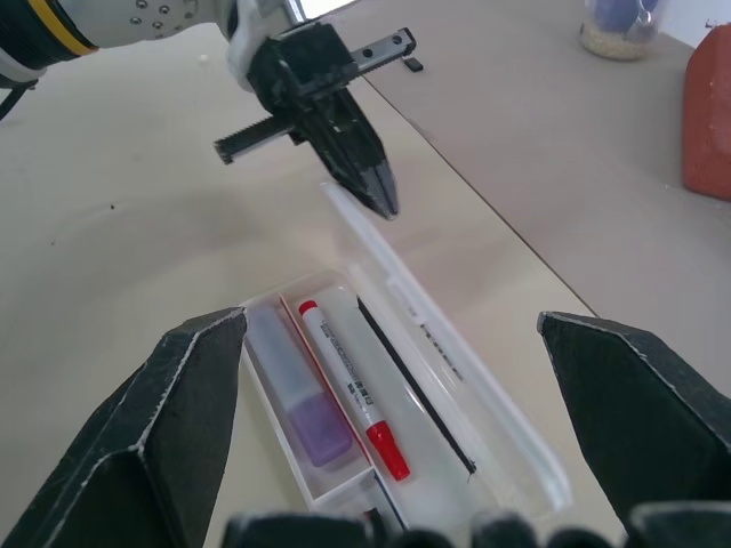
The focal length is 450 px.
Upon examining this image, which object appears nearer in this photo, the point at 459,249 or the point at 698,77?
the point at 459,249

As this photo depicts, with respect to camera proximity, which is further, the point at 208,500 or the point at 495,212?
the point at 495,212

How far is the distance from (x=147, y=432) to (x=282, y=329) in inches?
9.40

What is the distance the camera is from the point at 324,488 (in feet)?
0.798

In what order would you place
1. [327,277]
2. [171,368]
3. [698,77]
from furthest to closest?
[698,77]
[327,277]
[171,368]

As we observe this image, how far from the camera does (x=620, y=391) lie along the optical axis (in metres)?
0.075

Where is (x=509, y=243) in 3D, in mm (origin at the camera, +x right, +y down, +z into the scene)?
(117, -24, 358)

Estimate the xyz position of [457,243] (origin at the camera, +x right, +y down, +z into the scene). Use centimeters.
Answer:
(7.5, -2.3, 35.4)

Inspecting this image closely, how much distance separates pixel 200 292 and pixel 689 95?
1.663 ft

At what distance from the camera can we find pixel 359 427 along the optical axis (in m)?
0.263

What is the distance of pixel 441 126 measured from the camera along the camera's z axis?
44.8cm

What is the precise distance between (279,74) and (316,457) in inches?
8.00

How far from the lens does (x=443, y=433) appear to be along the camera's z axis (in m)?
0.260

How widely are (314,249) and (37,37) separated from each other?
0.680 ft

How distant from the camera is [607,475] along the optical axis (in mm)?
79

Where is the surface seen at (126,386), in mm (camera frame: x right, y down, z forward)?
(-34, 16, 66)

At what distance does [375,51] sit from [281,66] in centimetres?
5.3

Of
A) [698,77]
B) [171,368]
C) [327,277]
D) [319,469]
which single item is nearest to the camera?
[171,368]

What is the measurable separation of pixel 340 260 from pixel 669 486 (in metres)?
0.280

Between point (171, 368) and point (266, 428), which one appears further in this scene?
point (266, 428)

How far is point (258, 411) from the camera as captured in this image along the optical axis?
0.880ft

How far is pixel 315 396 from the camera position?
265 mm

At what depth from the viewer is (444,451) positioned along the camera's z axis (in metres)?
0.254
